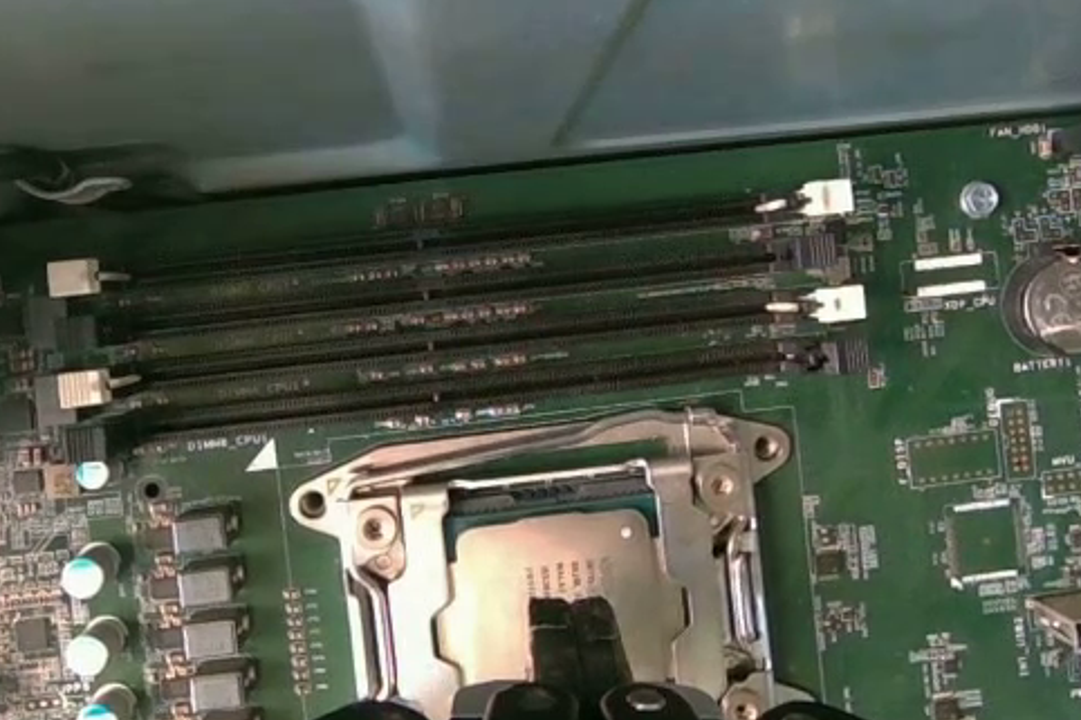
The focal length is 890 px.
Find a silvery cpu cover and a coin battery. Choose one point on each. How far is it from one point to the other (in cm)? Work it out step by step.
Silvery cpu cover: at (698, 541), depth ≈ 18.0 cm
Coin battery: at (1064, 301), depth ≈ 18.7 cm
Gap in the image plane ≈ 9.3 cm
Depth gap = 18.7 − 18.0 = 0.7 cm
Total distance = √(gap in the image plane² + depth gap²) = √(9.3² + 0.7²) = 9.3 cm
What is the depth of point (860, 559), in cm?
19.0
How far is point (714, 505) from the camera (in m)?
0.181
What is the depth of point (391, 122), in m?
0.146
